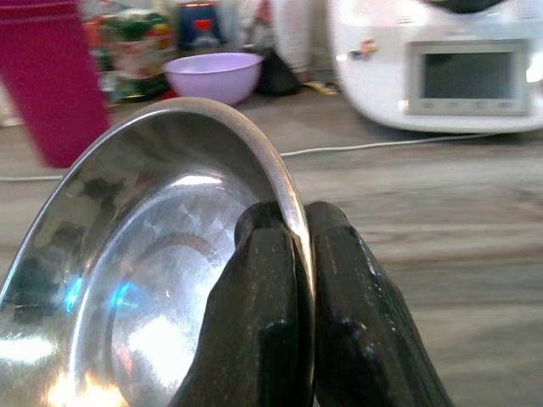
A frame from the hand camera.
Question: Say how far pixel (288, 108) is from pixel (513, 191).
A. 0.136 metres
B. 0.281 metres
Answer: B. 0.281 metres

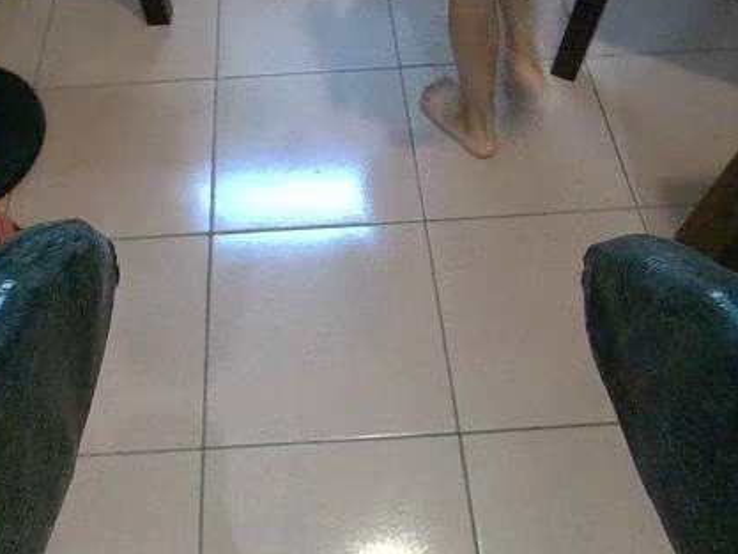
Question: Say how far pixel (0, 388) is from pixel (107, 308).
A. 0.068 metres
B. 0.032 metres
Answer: B. 0.032 metres

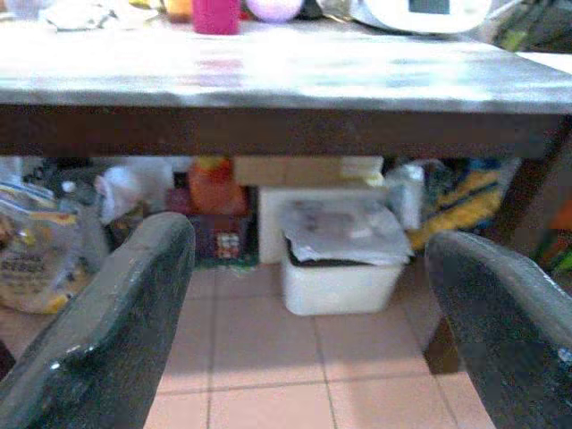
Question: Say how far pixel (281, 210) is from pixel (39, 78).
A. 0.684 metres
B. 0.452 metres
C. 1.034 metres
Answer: A. 0.684 metres

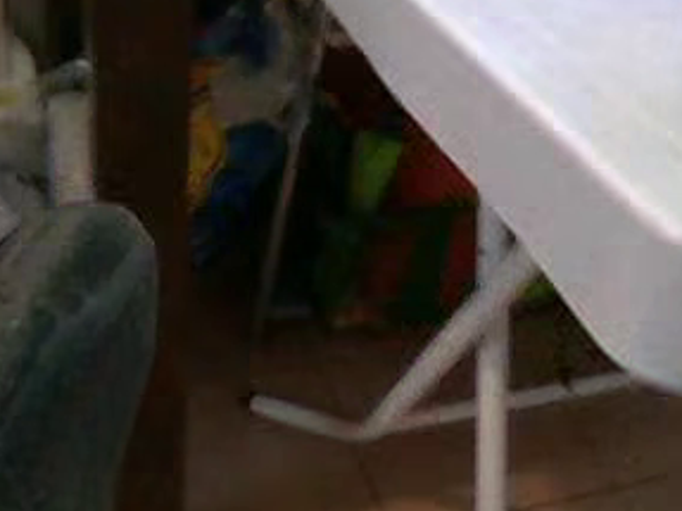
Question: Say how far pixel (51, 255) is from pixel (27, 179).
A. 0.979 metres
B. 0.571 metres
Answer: A. 0.979 metres

